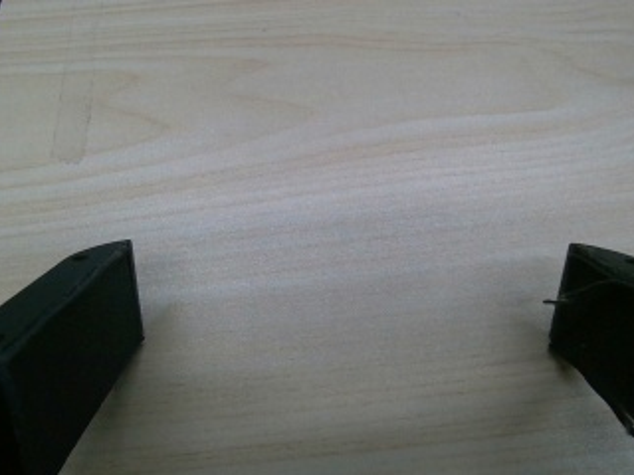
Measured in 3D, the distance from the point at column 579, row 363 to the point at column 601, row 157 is 62mm.
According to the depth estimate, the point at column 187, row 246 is 106mm from the camera.
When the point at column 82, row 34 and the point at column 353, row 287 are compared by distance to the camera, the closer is the point at column 353, row 287.
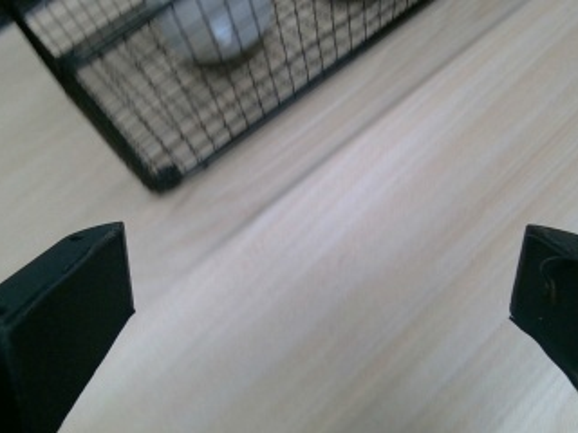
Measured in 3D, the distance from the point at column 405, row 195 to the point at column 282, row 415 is 128mm.
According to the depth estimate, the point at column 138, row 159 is 258mm from the camera.
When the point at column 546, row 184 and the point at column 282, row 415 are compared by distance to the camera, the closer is the point at column 282, row 415.
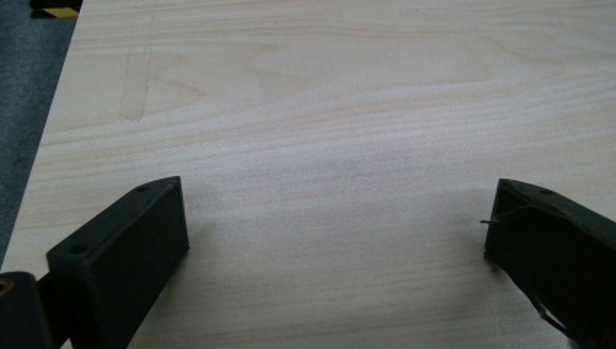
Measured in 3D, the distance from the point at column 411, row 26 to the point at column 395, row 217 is 91mm.
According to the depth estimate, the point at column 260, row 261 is 95mm from the camera.
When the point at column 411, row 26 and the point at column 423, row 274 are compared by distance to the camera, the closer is the point at column 423, row 274.
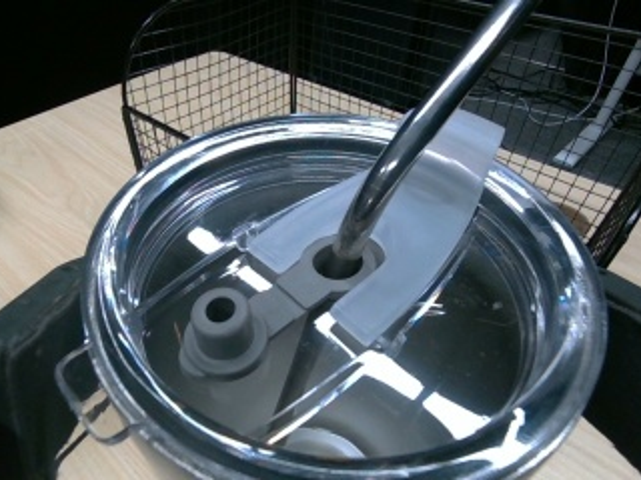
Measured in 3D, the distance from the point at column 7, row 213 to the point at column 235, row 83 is 337mm.
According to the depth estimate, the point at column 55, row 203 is 386mm from the camera.
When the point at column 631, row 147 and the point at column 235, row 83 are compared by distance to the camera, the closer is the point at column 235, row 83.
